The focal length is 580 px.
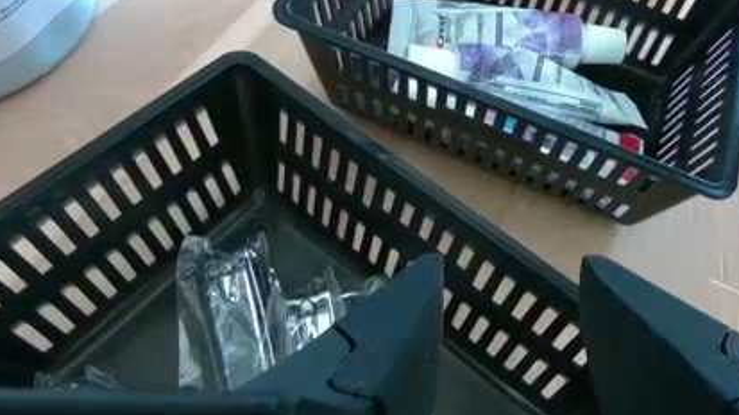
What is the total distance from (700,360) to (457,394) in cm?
12.3

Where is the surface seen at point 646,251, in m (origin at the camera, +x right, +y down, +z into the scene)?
(0.105, 0.017, 0.207)

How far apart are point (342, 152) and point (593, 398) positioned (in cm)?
9.9

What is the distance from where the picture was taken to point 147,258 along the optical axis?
19.0 centimetres

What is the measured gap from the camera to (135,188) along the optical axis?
0.176 m

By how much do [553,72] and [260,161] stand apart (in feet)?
0.389

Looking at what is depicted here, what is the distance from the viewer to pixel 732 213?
216 millimetres

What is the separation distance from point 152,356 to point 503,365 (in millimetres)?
104

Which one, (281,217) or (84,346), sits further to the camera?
(281,217)

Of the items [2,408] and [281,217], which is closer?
[2,408]

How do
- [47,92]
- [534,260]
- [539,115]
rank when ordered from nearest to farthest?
[534,260]
[539,115]
[47,92]

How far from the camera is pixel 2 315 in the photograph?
0.160 metres

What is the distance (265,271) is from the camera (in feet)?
0.624

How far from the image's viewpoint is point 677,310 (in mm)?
76

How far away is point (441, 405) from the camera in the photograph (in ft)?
0.580

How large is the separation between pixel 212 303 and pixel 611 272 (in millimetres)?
125

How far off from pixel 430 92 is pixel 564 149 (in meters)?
0.048

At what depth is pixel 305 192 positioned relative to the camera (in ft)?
0.643

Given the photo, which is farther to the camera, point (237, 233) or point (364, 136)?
point (237, 233)

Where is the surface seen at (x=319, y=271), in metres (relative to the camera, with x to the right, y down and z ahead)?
(-0.016, 0.021, 0.198)

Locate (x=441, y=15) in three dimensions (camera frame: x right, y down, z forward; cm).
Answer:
(3.1, -8.4, 24.7)

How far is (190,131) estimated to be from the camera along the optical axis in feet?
0.578

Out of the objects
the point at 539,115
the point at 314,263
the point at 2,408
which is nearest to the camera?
the point at 2,408
